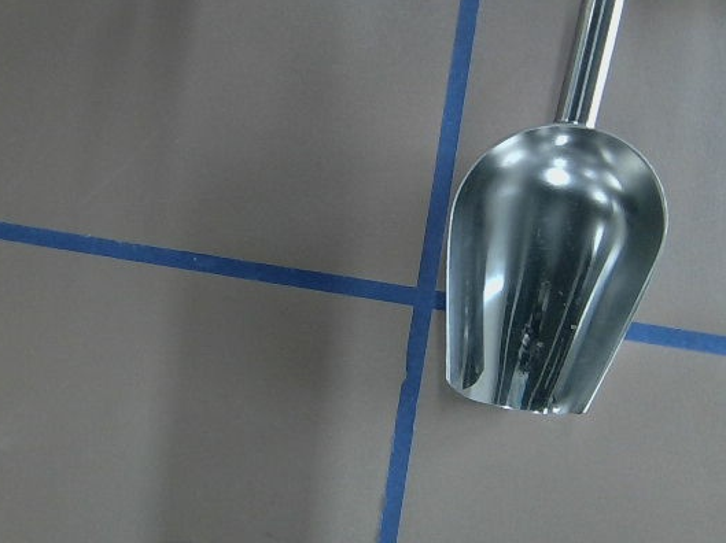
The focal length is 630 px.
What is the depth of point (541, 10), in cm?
33.9
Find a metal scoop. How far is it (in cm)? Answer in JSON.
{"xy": [559, 214], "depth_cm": 30.2}
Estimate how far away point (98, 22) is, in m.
0.359
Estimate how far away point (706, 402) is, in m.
0.326
